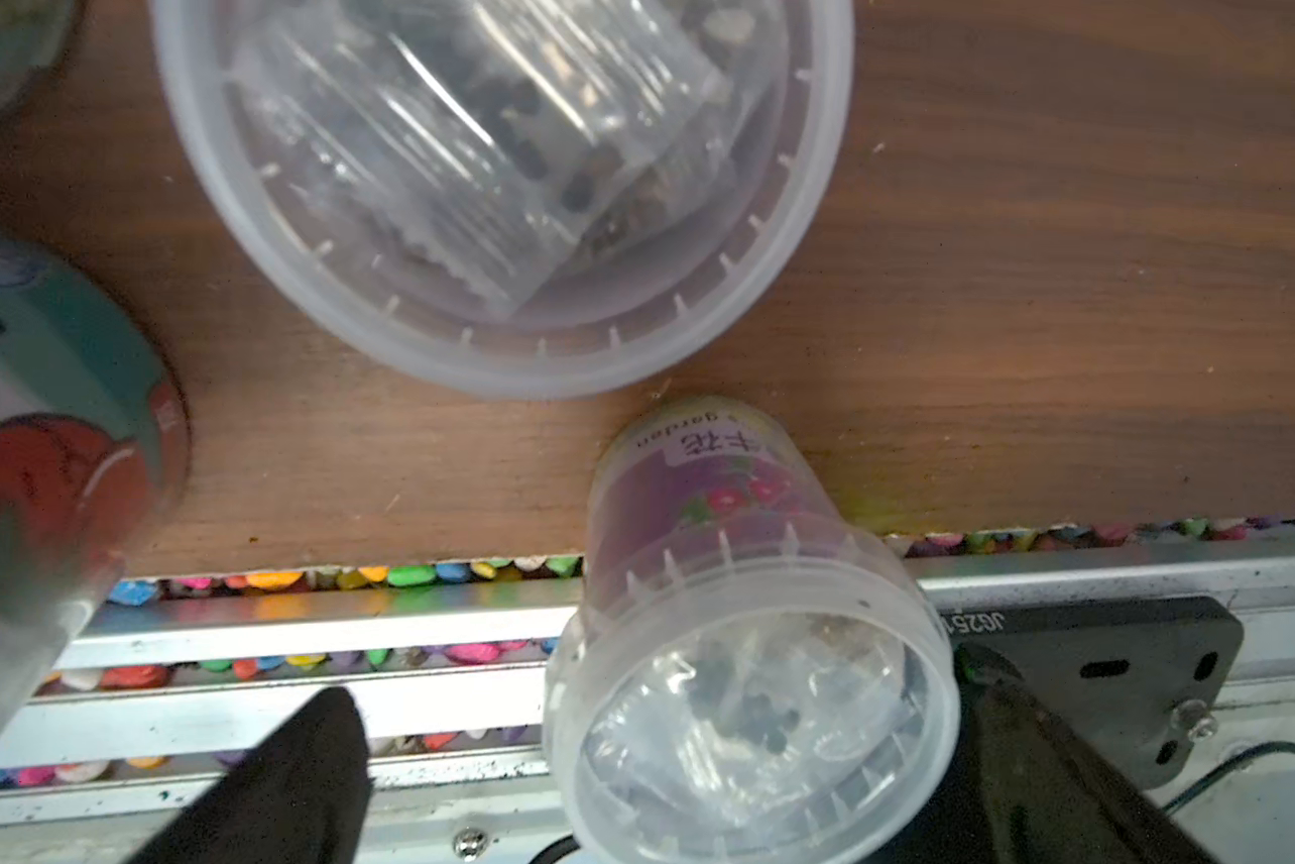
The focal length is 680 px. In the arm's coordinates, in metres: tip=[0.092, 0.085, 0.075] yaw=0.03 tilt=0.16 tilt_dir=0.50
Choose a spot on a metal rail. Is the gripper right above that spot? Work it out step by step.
Metal rail: pixel (1265, 584)
Going straight down, the gripper lands at: (627, 453)
Gap right in the picture ≈ 0.199 m
Gap up in the picture ≈ -0.061 m
Picture right, in the arm's axes = (cos(yaw), sin(yaw)) = (cos(0.03), sin(0.03)) = (1.000, 0.030)
Picture up, in the arm's axes = (-sin(yaw), cos(yaw)) = (-0.030, 1.000)
Move = gap right × picture right + gap up × picture up = 0.199 × (1.000, 0.030) + (-0.061) × (-0.030, 1.000) = (0.201, -0.055) m
Target = tip + move = (0.092, 0.085) + (0.201, -0.055) = (0.293, 0.030) m
Distance to move = √(0.201² + (-0.055)²) = 0.208 m
Lined up (within 0.02 m)? 0.208 ≥ 0.02, so no
